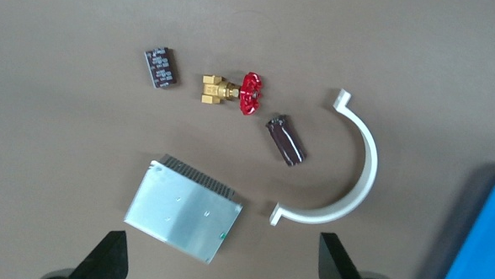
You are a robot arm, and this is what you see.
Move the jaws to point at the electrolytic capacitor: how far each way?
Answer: You point straight at the electrolytic capacitor after moving 62 mm right and 23 mm up.
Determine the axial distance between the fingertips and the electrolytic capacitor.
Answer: Along where the gripper points, the separation between its tips and the electrolytic capacitor is 251 mm.
